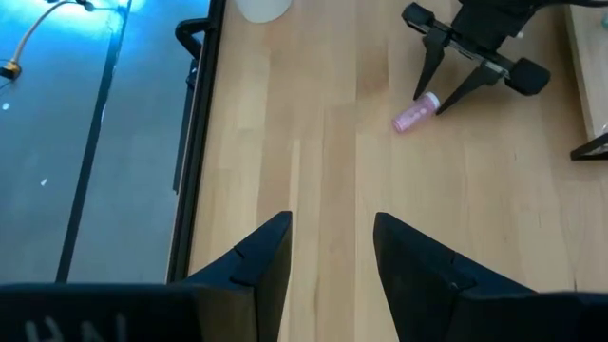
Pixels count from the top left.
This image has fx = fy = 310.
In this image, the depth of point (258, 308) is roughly 6.2 cm.
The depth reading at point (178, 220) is 45.3 cm.
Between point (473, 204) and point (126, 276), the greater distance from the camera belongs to point (126, 276).
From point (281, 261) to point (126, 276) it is 161.7 cm.
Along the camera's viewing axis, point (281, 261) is 8.3 cm out.
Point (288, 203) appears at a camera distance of 43.9 cm.
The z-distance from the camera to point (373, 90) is 45.4 cm.
